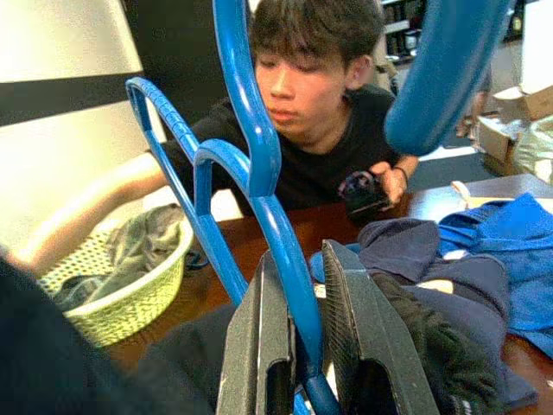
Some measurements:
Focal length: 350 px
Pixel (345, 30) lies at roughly 0.434 metres from the camera.
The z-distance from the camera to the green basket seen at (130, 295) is 0.432 metres.
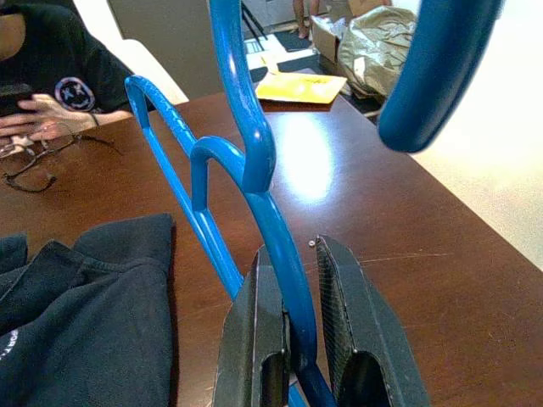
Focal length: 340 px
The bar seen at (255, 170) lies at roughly 0.072 metres from the camera.
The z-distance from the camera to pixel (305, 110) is 0.503 metres.
